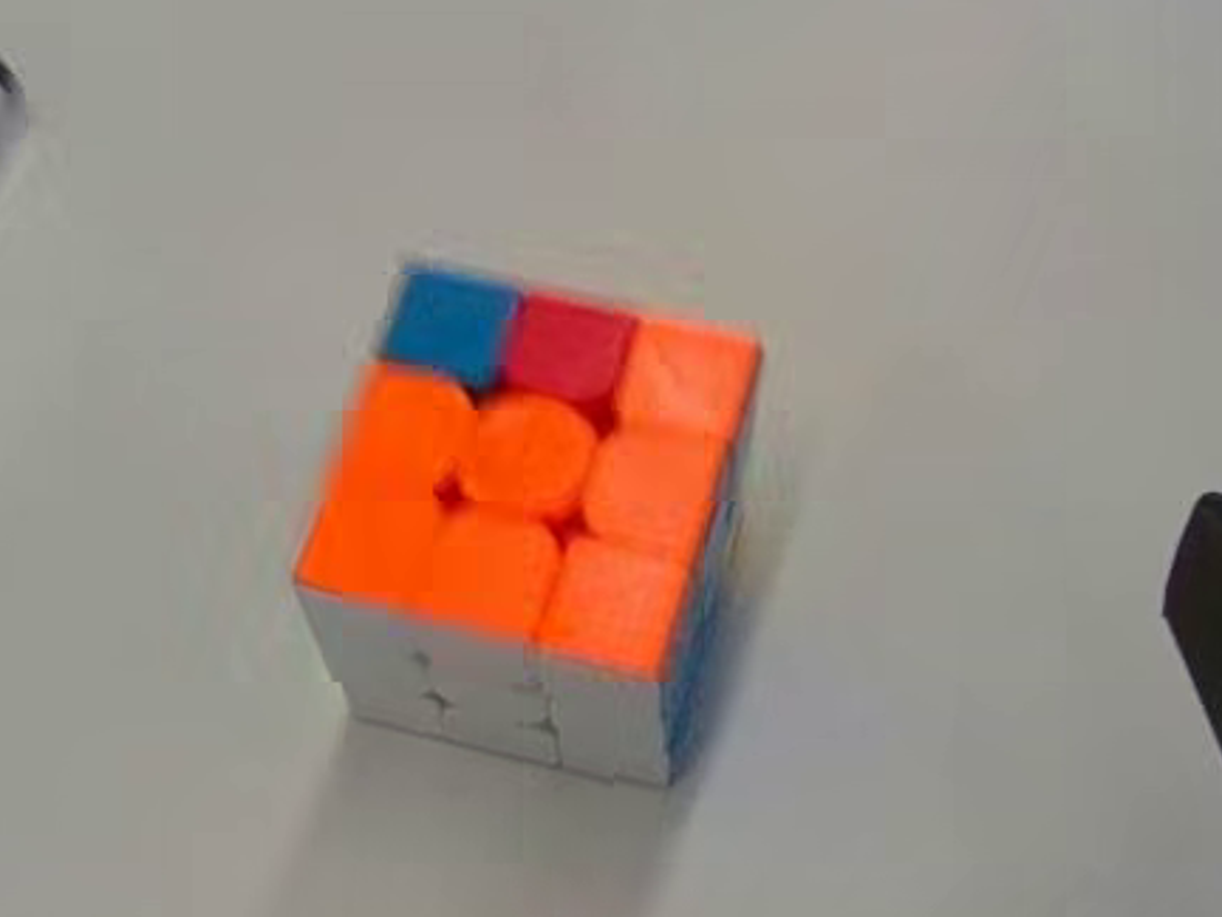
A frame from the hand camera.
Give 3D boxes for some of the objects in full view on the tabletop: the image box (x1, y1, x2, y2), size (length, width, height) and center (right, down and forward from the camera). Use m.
- rubik's cube: [294, 263, 761, 784], [0.060, 0.058, 0.056], [-0.010, 0.016, 0.289] m

